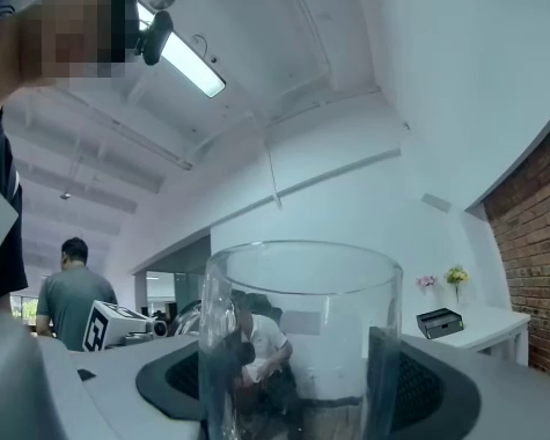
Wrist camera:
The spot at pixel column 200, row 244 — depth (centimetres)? 321 centimetres
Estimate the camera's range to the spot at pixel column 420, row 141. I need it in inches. 42 inches
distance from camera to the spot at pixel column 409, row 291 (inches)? 38 inches
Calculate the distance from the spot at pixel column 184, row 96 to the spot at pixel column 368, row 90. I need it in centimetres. 211 centimetres
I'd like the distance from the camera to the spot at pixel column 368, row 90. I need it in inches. 61 inches
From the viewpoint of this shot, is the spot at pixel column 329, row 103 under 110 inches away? yes
